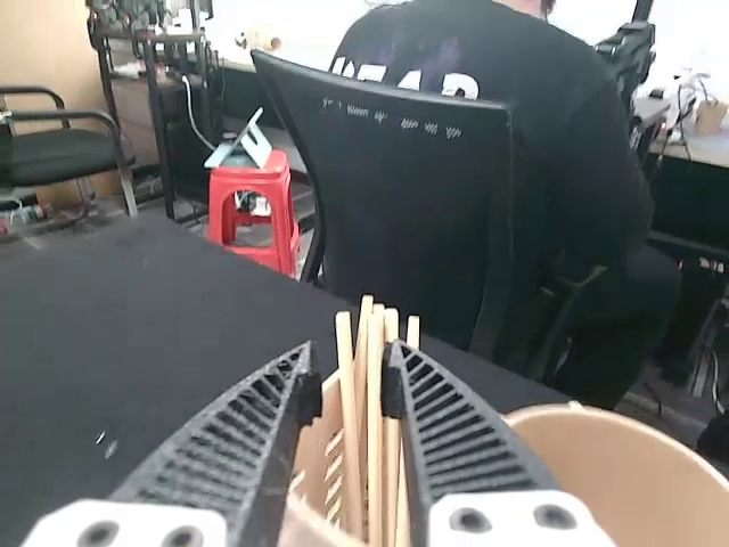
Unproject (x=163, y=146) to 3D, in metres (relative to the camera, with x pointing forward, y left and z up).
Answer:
(1.865, 0.698, 0.434)

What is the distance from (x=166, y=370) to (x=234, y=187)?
119.9 centimetres

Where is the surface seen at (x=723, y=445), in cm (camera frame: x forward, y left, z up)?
(104.2, -74.0, -36.0)

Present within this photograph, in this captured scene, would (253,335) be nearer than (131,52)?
Yes

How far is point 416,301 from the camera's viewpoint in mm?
694

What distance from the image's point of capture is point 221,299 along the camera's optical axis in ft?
1.59

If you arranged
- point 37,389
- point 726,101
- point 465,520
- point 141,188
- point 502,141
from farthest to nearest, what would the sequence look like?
point 141,188 → point 726,101 → point 502,141 → point 37,389 → point 465,520

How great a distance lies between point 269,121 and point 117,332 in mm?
1604

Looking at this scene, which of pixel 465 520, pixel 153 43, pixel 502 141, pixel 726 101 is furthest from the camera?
pixel 153 43

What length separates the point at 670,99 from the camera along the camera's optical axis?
1136 millimetres

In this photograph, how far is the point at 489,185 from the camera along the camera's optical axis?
0.55 m

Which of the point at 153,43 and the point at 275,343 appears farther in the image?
the point at 153,43

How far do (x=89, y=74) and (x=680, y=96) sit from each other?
185.8cm

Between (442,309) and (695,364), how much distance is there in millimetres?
1078

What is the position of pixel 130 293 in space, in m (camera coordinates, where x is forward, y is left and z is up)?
(0.494, 0.216, -0.025)

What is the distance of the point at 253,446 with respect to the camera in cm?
9.3

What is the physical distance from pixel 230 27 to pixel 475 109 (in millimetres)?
1741

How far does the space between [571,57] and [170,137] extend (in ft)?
5.58

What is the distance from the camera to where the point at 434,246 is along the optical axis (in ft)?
2.08

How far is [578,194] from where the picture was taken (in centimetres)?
57.6

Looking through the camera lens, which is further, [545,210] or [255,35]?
[255,35]

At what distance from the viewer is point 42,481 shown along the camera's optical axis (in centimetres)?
31.8

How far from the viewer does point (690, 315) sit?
133.0 cm
